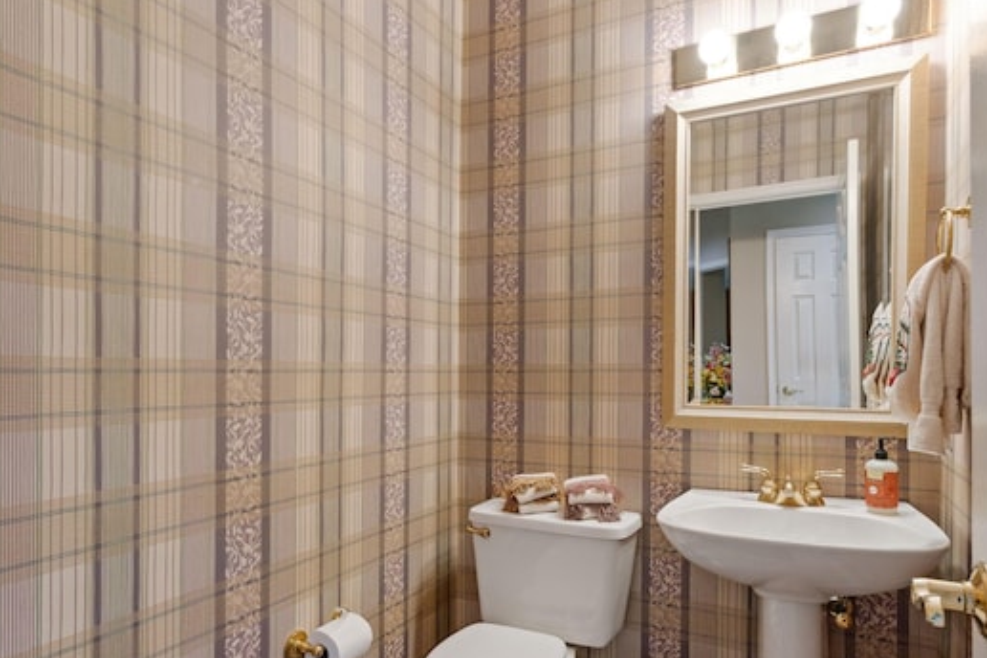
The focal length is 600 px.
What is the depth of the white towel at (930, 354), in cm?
116.2
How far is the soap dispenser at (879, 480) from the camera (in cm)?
145.8
